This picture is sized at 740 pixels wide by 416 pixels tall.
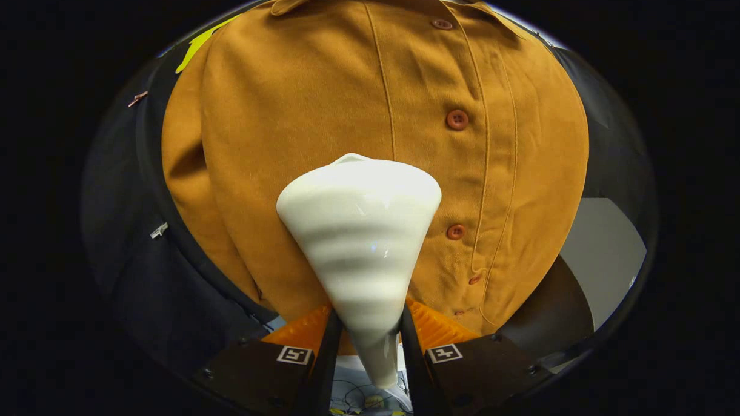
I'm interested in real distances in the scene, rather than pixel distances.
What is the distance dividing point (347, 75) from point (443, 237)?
145 mm

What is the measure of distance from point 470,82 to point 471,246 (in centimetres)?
14.8

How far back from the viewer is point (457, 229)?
0.459ft

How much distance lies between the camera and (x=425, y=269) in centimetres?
15.2

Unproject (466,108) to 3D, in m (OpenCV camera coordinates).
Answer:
(0.062, -0.076, 0.103)

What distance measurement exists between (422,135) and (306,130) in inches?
2.66

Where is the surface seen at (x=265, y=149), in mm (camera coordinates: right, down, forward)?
(-60, -39, 98)

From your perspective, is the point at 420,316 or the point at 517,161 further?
the point at 517,161

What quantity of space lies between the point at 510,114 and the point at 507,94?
2.0cm

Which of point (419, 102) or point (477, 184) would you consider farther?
point (477, 184)

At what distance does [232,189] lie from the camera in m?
0.10

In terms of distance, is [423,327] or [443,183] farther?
[443,183]

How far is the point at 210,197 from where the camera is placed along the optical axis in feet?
0.36

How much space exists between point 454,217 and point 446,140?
0.206ft

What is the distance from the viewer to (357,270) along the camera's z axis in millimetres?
96

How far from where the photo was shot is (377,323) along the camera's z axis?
9.3 centimetres

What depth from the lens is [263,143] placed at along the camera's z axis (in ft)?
0.32

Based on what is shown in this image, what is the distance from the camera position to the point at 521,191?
133 mm

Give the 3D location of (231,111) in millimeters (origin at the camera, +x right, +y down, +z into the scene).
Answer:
(-91, -75, 91)

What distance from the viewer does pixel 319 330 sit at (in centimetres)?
8.3

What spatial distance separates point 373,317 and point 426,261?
0.07 metres
